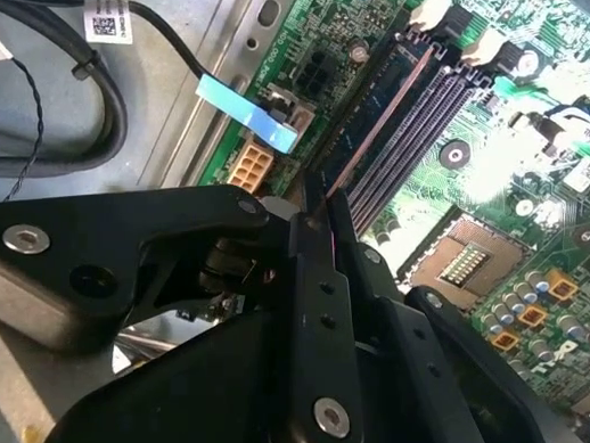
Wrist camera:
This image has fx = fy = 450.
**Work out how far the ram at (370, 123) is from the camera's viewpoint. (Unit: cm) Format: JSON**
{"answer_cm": 13.7}

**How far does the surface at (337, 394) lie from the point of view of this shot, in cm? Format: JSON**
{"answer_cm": 6.8}

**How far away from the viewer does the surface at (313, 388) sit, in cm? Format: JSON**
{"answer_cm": 6.6}

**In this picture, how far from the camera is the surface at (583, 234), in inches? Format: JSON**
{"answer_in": 7.6}

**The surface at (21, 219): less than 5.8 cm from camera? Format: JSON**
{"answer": false}

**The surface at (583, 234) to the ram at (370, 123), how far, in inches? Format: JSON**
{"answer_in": 4.8}

